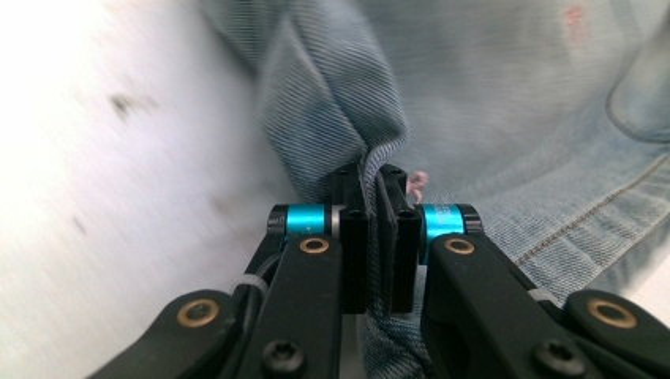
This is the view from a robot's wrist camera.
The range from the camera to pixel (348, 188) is 3.6 inches.
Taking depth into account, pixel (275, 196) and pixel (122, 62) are 3.0 inches apart.
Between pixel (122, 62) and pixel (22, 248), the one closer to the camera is pixel (22, 248).
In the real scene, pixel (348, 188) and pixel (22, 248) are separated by 3.4 inches, point to point.
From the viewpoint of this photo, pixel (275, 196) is 4.3 inches away.
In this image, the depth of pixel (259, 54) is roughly 4.7 inches.
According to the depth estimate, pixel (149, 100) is 4.7 inches from the camera.
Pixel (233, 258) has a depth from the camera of 4.0 inches.
